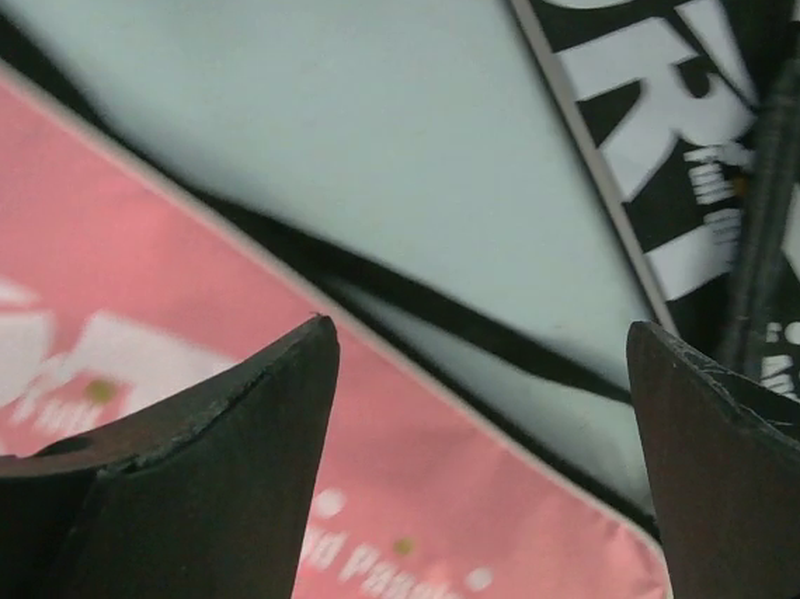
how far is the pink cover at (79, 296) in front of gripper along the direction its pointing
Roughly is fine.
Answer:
Estimated 7 centimeters.
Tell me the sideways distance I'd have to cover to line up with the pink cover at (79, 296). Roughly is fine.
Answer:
Best guess: 17 centimeters to the left.
